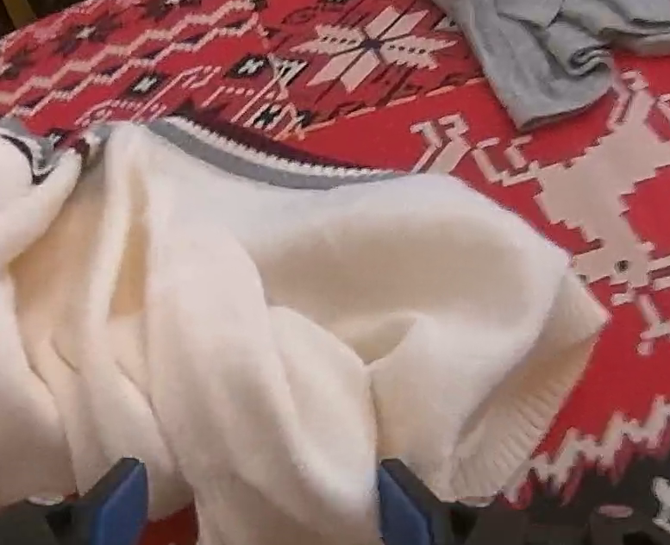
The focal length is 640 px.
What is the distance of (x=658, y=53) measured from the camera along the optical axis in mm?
328

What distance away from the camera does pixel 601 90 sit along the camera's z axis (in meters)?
0.308

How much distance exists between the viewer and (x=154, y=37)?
447 millimetres

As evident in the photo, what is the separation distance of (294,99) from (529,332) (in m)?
0.242

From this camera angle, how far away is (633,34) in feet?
1.071

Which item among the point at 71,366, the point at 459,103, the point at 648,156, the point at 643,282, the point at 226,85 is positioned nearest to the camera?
the point at 71,366

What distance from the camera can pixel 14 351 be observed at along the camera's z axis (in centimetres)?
14.8

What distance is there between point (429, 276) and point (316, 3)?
1.053 feet

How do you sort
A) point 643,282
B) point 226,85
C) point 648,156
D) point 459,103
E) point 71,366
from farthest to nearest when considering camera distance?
1. point 226,85
2. point 459,103
3. point 648,156
4. point 643,282
5. point 71,366

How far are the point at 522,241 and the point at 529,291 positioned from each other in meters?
0.015

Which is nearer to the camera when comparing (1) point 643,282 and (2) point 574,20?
(1) point 643,282

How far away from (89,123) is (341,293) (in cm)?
29.0

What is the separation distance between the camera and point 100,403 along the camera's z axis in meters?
0.143

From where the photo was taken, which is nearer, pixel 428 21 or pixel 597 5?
pixel 597 5

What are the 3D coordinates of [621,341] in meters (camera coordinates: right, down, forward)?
(0.113, 0.025, 0.232)

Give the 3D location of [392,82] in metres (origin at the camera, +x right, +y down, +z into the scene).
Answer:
(0.034, -0.108, 0.353)

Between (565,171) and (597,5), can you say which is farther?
(597,5)

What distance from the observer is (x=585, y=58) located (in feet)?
1.052

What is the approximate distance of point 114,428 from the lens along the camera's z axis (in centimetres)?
14.2

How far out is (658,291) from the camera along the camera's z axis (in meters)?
0.242

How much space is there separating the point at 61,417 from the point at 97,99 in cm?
32.0

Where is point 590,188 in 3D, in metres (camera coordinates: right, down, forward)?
(0.119, -0.040, 0.280)

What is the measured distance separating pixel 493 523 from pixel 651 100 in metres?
0.299
